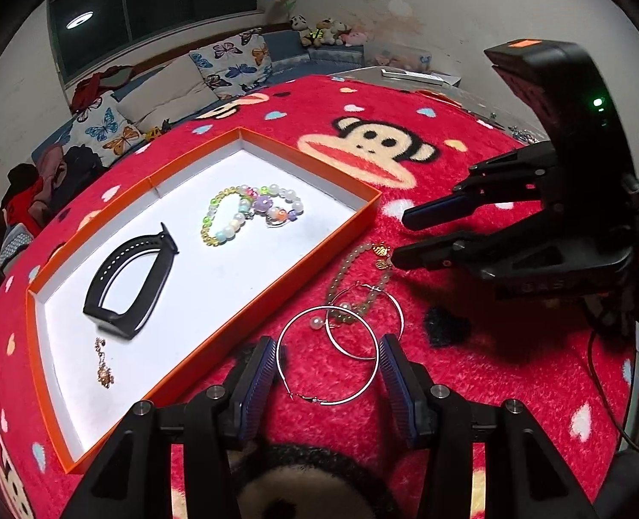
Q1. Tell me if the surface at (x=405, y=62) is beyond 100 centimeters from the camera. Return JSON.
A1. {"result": true}

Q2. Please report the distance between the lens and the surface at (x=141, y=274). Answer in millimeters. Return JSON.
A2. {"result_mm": 179}

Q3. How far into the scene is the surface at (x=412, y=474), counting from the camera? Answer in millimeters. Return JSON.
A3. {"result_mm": 97}

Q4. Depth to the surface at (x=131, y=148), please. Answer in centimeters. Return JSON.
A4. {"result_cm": 110.4}

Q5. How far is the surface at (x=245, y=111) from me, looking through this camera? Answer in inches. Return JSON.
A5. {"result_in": 14.4}

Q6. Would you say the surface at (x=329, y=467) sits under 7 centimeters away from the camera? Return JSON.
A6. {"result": false}

